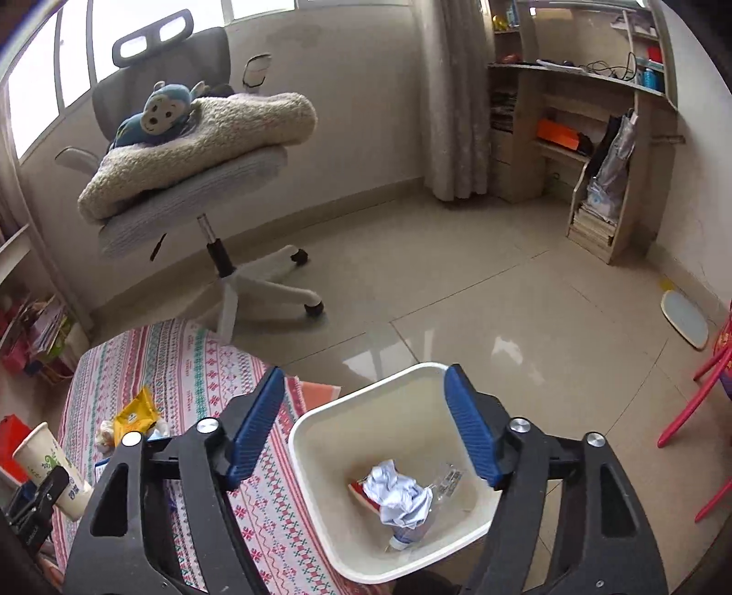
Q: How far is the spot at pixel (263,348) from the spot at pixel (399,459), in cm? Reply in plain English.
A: The real-world distance between the spot at pixel (263,348) and the spot at pixel (399,459) is approximately 52.2 centimeters.
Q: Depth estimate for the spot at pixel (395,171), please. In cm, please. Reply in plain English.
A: The spot at pixel (395,171) appears at a camera distance of 132.7 centimeters.
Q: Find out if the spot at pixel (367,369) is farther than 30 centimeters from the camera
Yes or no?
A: yes
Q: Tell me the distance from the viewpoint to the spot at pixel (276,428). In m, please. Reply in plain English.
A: In this image, the depth of the spot at pixel (276,428) is roughly 0.314 meters.
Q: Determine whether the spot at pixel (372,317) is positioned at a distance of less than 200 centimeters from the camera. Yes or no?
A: yes
